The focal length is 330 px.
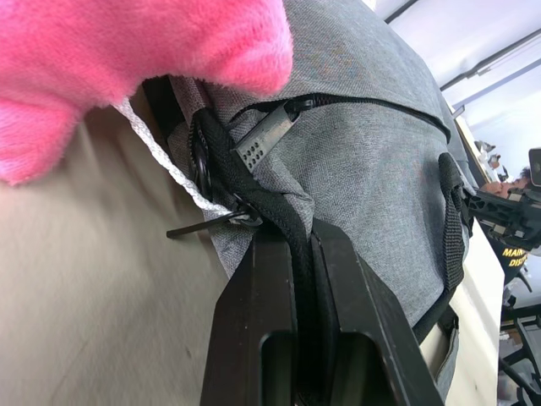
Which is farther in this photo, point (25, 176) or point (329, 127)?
point (329, 127)

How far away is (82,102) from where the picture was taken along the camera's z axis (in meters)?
0.07

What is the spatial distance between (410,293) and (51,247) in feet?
0.40

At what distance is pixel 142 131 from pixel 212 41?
36mm

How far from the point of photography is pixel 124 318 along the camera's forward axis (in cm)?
9.3

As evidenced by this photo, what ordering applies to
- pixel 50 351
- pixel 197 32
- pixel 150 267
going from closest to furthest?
pixel 197 32
pixel 50 351
pixel 150 267

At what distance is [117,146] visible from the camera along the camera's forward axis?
11.1 cm

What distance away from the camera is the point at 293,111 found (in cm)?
10.4

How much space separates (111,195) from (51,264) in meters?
0.03

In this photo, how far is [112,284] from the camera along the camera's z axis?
0.09 meters

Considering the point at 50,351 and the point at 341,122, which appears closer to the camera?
the point at 50,351

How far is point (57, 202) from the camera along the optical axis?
9.2 cm

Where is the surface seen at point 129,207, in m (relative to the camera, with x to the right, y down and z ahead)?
(-0.045, 0.002, 0.106)

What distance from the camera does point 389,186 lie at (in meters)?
0.13

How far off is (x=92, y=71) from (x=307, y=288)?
0.06 metres

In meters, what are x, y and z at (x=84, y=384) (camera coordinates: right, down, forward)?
(-0.046, 0.046, 0.082)

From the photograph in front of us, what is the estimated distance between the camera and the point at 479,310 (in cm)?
34.9

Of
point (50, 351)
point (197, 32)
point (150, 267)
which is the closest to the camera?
point (197, 32)

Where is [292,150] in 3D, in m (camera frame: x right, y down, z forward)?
(0.007, -0.016, 0.106)

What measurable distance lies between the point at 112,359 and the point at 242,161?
63 millimetres

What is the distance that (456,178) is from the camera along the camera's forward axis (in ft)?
0.57

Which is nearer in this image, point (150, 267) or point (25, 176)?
point (25, 176)

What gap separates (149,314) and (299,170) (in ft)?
0.21
